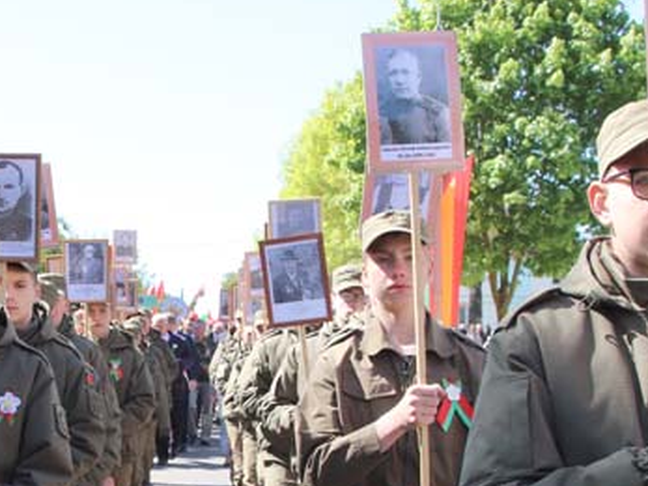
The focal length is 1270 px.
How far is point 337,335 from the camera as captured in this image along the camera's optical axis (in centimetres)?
558

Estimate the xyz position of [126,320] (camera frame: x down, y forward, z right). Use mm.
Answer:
(998, 16251, -2556)

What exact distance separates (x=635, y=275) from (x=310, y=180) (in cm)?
5884

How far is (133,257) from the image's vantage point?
872 inches

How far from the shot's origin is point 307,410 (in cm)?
537

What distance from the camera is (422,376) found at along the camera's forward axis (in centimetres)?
483

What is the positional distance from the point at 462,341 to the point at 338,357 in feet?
1.73

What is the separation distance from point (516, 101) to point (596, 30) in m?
2.63

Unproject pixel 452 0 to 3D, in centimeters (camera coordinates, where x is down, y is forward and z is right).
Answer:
(-648, 3527, 341)

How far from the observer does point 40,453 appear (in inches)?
190

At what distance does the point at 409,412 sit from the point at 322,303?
3.34 meters

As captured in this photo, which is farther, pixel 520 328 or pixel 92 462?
pixel 92 462

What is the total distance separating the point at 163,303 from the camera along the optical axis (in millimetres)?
35957

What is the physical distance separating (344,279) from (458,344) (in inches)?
108

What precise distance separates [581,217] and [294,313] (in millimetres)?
27738

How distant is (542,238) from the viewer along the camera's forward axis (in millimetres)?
35052

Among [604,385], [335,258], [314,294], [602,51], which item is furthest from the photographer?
[335,258]

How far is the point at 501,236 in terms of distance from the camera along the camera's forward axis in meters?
35.6

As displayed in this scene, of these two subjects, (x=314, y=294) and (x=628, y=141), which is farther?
(x=314, y=294)

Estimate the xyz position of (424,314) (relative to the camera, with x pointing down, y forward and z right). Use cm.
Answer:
(28, 490, 38)

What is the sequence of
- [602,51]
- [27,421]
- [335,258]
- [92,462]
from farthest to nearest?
[335,258]
[602,51]
[92,462]
[27,421]

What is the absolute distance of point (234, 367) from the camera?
56.7ft
